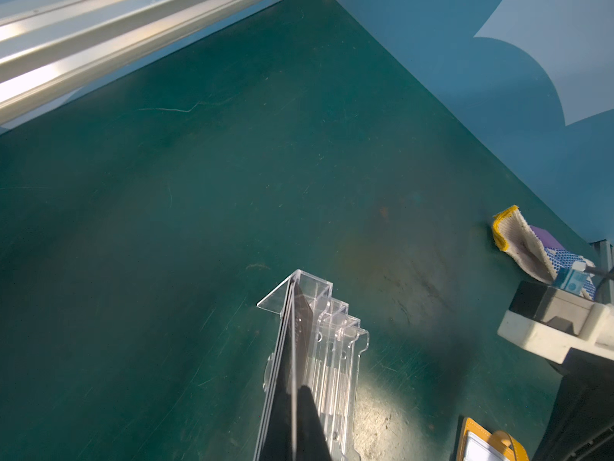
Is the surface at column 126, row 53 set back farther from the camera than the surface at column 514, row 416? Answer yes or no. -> No
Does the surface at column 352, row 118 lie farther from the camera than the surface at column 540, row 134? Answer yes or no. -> No
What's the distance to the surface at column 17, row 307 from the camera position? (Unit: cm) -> About 15.6 cm
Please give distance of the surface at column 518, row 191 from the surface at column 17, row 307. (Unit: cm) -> About 67.7 cm
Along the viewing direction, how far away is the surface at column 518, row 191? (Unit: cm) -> About 49.8 cm
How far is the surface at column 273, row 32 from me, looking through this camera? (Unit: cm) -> About 38.5 cm
